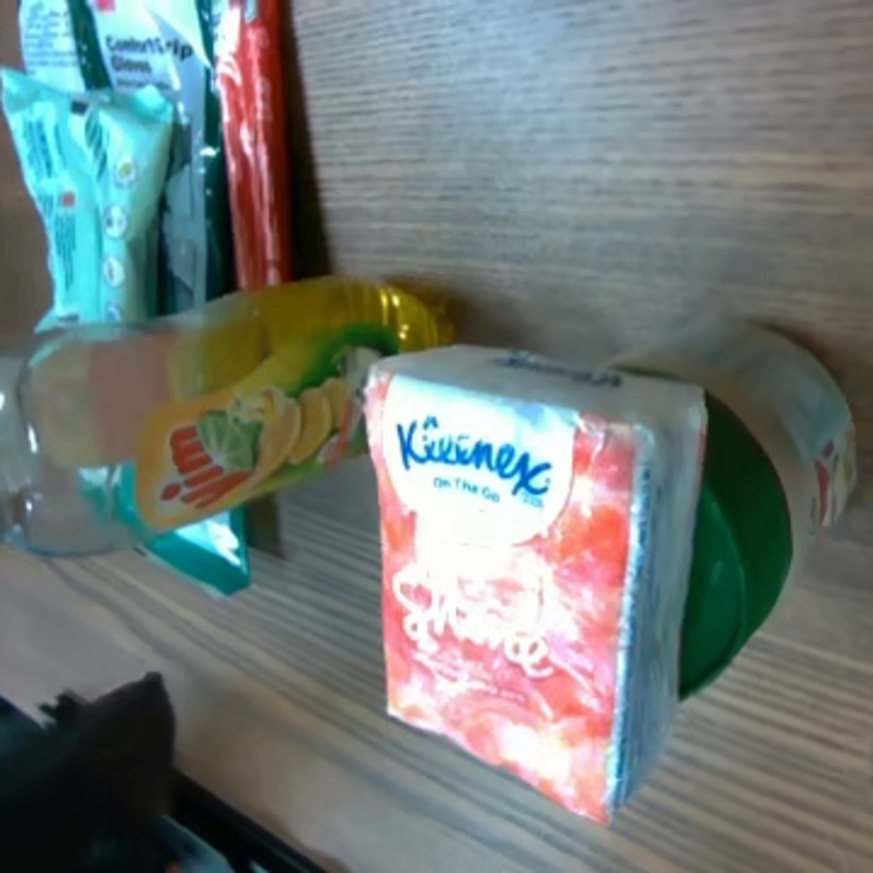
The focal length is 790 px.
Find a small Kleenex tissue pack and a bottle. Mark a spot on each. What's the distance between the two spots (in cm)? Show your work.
Small Kleenex tissue pack: at (537, 452), depth ≈ 11.9 cm
Bottle: at (127, 428), depth ≈ 18.5 cm
Difference in the image plane ≈ 9.6 cm
Depth difference = 18.5 - 11.9 = 6.6 cm
Straight-line distance = √(difference in the image plane² + depth difference²) = √(9.6² + 6.6²) = 11.6 cm
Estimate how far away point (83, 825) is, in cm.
7.7
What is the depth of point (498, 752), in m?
0.144
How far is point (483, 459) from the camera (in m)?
0.124
